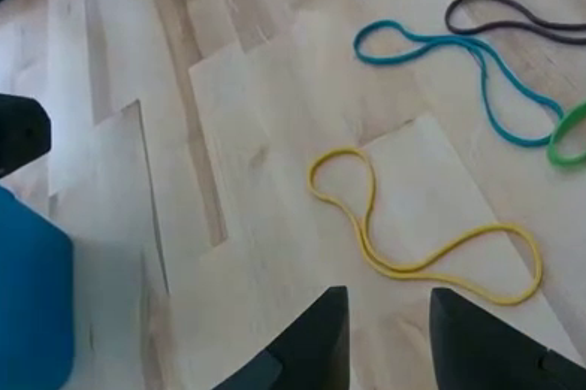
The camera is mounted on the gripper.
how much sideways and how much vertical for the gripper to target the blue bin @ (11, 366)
178 millimeters to the left, 93 millimeters down

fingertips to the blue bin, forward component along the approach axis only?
about 103 millimeters

